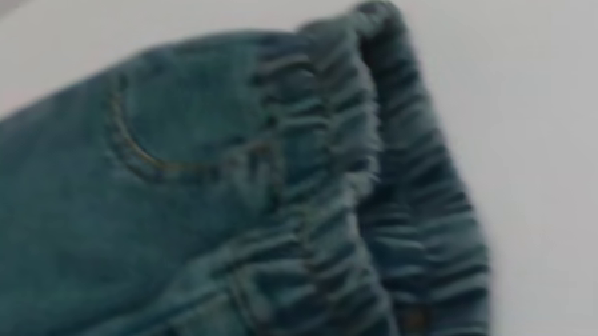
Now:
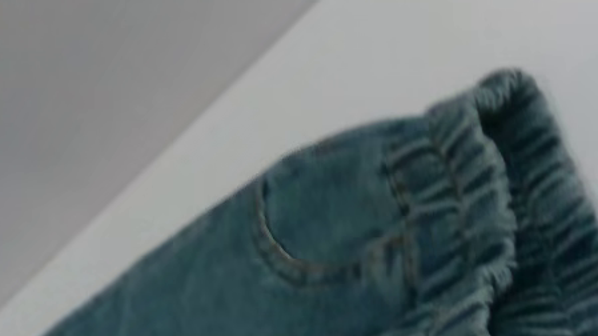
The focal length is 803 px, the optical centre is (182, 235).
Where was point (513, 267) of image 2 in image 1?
[375, 181]
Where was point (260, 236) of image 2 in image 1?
[113, 128]
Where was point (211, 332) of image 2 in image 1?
[50, 220]
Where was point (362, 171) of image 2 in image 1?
[230, 77]
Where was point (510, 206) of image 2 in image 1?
[378, 128]
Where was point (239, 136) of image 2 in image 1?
[86, 22]
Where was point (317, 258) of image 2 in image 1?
[175, 157]
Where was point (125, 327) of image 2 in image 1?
out of view
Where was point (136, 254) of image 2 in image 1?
out of view
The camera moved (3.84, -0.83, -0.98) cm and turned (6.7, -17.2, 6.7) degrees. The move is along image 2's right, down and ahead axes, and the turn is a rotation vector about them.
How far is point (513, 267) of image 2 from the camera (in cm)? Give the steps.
Same point in image 1: (375, 181)
Lens distortion: small
Without the rotation = (375, 181) rotated by (-6.7, 17.2, -6.7) degrees = (654, 234)
Disparity in x = 654 − 513 = 141 px
Pixels from centre = 654 − 182 = 472 px
Depth = (focal length × move right − pixels from centre × move ahead) ÷ disparity = (803 × 3.84 − 472 × (-0.98)) ÷ 141 = (3083.52 − (-462.56)) ÷ 141 = 3546.08 ÷ 141 = 25.1 cm
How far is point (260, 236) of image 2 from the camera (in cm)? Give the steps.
Same point in image 1: (113, 128)
Lens distortion: small
Without the rotation = (113, 128) rotated by (-6.7, 17.2, -6.7) degrees = (349, 217)
Disparity in x = 349 − 260 = 89 px
Pixels from centre = 349 − 182 = 167 px
Depth = (focal length × move right − pixels from centre × move ahead) ÷ disparity = (803 × 3.84 − 167 × (-0.98)) ÷ 89 = (3083.52 − (-163.66)) ÷ 89 = 3247.18 ÷ 89 = 36.5 cm
